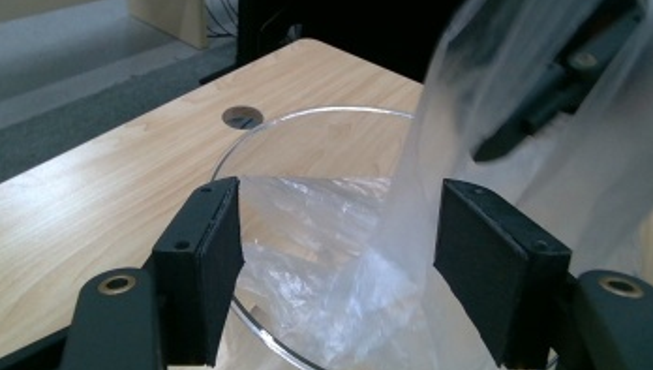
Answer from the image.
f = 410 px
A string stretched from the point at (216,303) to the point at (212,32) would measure 86.2 inches.
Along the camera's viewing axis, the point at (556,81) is 6.3 inches out.
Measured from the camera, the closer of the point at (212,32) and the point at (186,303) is the point at (186,303).
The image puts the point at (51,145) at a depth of 51.8 inches.
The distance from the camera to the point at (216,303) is 3.1 inches.
